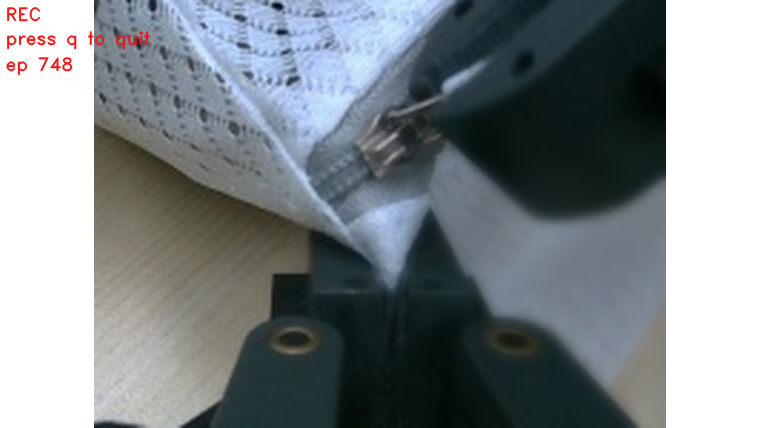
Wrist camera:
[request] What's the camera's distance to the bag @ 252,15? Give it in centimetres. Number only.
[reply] 11.6
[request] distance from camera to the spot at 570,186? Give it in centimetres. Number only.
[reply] 7.0
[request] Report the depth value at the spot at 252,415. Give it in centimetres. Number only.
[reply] 5.8
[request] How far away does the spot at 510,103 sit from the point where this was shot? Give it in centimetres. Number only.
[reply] 6.3
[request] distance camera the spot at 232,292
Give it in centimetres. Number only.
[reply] 13.2
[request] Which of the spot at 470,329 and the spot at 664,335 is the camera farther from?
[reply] spot at 664,335
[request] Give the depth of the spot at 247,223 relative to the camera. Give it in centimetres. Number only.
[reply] 14.4
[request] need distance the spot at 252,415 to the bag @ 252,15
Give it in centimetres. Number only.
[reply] 8.3
